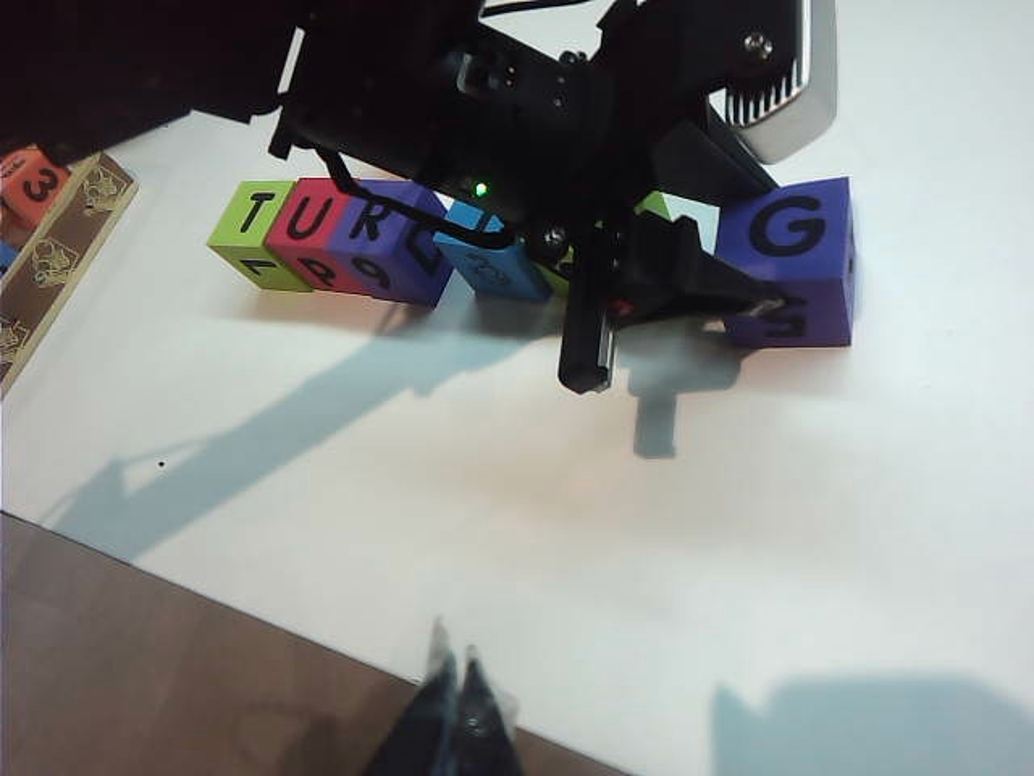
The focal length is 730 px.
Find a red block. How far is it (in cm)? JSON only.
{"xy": [311, 217], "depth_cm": 43.5}
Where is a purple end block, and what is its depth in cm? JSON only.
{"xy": [792, 235], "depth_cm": 29.3}
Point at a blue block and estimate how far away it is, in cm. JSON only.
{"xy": [501, 274], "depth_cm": 38.4}
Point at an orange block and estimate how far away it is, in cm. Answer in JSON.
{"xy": [29, 181], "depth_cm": 63.5}
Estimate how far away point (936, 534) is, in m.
0.27
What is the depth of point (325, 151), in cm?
25.3
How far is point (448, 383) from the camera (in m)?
0.40
